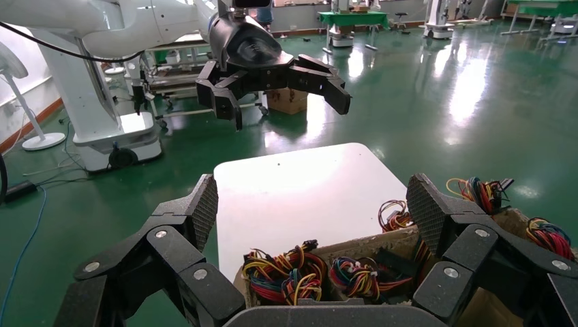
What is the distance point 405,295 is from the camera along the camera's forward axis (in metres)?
0.376

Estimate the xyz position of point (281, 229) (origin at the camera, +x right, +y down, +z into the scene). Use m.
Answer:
(-0.025, 0.162, 0.765)

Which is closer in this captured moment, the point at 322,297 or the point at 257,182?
the point at 322,297

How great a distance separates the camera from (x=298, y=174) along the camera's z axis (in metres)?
0.981

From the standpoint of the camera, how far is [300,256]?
34.9cm

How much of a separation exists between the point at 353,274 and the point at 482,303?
0.171 metres

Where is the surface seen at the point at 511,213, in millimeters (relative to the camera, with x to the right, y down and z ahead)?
(312, 66, 416)

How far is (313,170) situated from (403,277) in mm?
642

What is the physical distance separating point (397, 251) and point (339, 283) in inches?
4.41

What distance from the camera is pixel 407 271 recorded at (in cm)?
36.5

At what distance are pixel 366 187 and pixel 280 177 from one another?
27.2 centimetres

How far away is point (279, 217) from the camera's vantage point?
2.645ft

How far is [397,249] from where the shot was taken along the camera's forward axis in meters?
0.400

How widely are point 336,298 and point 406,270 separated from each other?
0.096 metres

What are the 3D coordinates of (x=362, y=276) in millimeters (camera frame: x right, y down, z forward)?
(82, 125, 338)

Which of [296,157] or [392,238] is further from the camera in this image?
[296,157]

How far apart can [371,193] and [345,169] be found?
142 millimetres

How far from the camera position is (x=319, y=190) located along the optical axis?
903mm

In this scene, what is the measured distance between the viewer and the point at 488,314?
1.176 ft

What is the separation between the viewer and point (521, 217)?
409 mm
